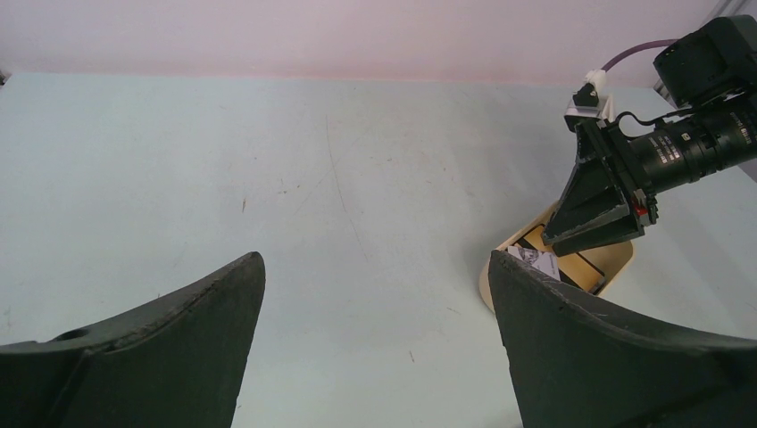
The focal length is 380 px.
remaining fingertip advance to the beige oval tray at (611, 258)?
6.1 inches
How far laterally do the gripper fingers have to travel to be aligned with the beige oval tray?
right by 10.4 inches
